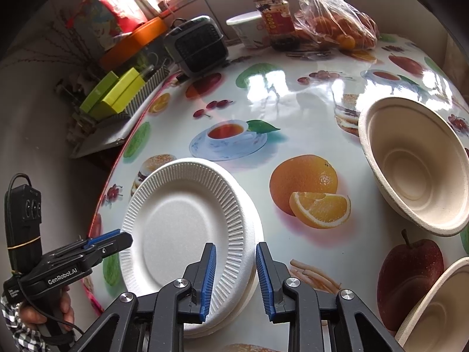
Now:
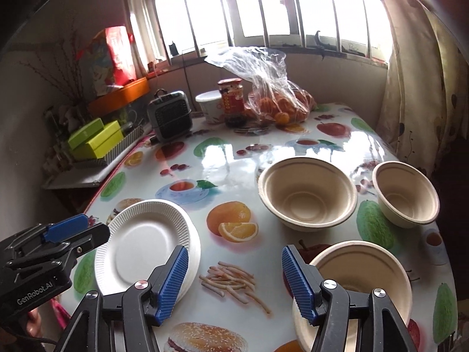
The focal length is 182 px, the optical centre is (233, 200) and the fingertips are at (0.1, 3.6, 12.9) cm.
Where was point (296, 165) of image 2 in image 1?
[396, 108]
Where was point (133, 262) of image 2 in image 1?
[163, 254]
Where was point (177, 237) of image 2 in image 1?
[222, 217]
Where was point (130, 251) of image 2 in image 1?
[160, 237]
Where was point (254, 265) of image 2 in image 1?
[344, 268]
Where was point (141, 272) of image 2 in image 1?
[172, 269]
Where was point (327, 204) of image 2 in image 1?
[433, 176]
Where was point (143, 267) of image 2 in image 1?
[175, 262]
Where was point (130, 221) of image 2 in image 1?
[157, 193]
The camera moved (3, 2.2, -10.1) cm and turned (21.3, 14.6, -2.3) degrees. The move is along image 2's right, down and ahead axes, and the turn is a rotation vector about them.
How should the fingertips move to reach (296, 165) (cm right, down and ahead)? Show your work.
Match in image 1: (396, 108)
Lens distortion: too large to triangulate
Depth ≈ 25.9 cm
Right of the camera ≈ 9.4 cm
Down from the camera ≈ -5.4 cm
From the fingertips = (right, down, depth) - fingertips = (9.4, -5.4, 25.9) - (0.1, 3.6, 12.9) = (9.3, -9.0, 13.0) cm
Between the fingers? no
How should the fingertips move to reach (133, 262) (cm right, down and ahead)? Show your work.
Match in image 1: (163, 254)
Lens distortion: noticeable, but triangulation still works here
With the camera's turn undone = (163, 254) rotated by (-21.3, -14.6, 2.3) degrees = (71, 355)
Parallax in y = 355 - 262 = 93 px
Pixels from centre = 355 - 200 = 155 px
Depth = (focal length · move down - pixels from centre · move ahead) / parallax = (182 · 2.2 - 155 · (-10.1)) / 93 = (400.4 - (-1565.5)) / 93 = 1965.9 / 93 = 21.1 cm
Right of the camera ≈ -13.6 cm
Down from the camera ≈ 8.4 cm
From the fingertips = (right, down, depth) - fingertips = (-13.6, 8.4, 21.1) - (0.1, 3.6, 12.9) = (-13.7, 4.8, 8.2) cm
Between the fingers? no
